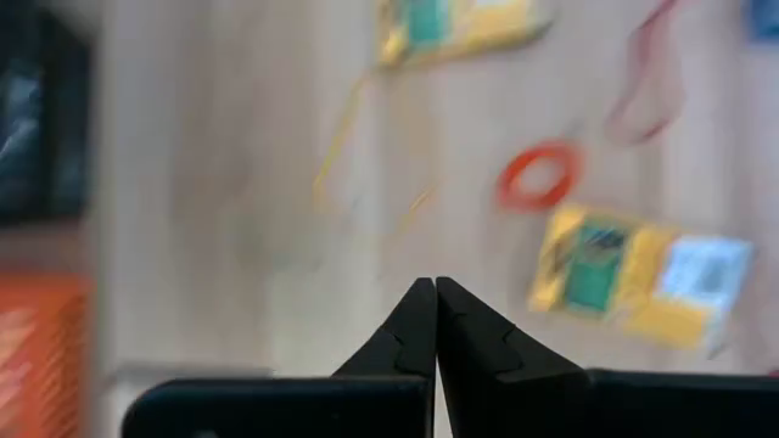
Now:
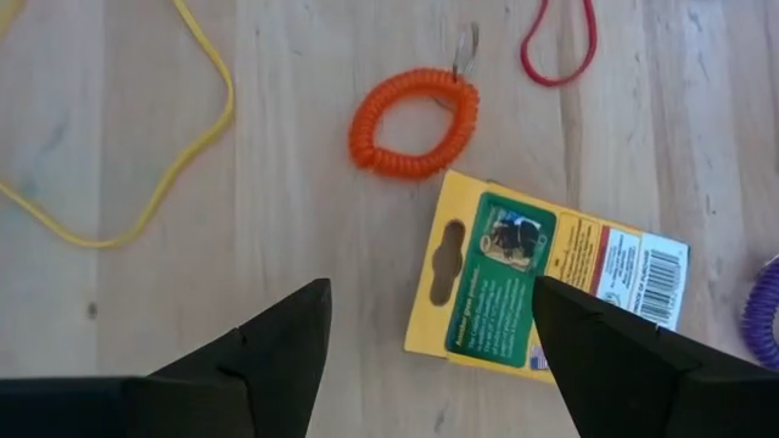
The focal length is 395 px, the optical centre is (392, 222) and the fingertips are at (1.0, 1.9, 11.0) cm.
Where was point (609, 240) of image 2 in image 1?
[672, 248]
